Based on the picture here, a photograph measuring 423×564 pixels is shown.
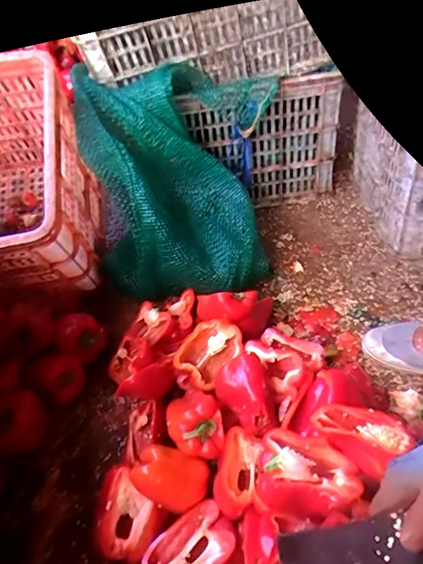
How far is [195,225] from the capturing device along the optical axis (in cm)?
83.3

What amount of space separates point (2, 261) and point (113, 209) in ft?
1.462

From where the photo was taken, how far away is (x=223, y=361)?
2.150 feet

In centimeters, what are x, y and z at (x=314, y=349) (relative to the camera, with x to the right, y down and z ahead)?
(15.0, 9.9, 64.6)

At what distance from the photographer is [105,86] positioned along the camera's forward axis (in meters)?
0.806

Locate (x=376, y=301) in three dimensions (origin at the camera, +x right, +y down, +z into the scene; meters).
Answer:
(0.299, 0.035, 0.796)

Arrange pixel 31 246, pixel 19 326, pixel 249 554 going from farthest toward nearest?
1. pixel 19 326
2. pixel 31 246
3. pixel 249 554

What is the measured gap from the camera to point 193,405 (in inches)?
22.46

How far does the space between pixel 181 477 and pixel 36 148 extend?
31.70 inches

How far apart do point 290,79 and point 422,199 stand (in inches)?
12.72

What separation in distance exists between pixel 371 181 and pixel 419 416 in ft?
1.673

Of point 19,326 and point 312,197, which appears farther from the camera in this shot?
point 312,197

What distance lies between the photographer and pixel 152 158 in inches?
33.34

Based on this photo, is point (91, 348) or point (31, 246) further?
point (91, 348)

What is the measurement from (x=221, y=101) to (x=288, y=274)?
1.153ft

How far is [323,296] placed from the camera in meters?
0.818

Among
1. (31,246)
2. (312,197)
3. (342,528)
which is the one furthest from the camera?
(312,197)

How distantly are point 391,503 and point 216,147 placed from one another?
72.0cm

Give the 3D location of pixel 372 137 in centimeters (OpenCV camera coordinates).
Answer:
(32.2, -28.9, 88.3)

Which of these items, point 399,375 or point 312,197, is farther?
point 312,197

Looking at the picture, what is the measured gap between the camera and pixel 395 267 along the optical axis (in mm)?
851

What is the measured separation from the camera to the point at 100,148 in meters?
0.784

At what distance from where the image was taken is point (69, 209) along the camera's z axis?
0.741 m
